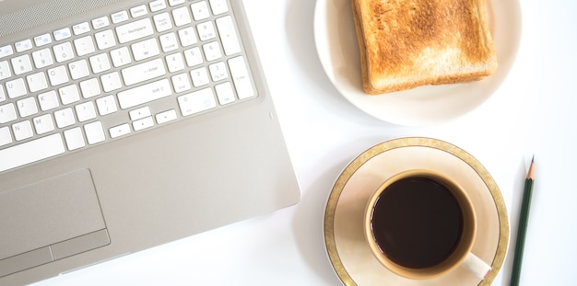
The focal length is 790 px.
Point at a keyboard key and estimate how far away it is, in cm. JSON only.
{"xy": [144, 94], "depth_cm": 64.3}
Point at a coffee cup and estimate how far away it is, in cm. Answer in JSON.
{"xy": [422, 225], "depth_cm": 67.1}
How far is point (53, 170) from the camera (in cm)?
64.8
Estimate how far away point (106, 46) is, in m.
0.646
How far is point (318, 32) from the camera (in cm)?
67.3
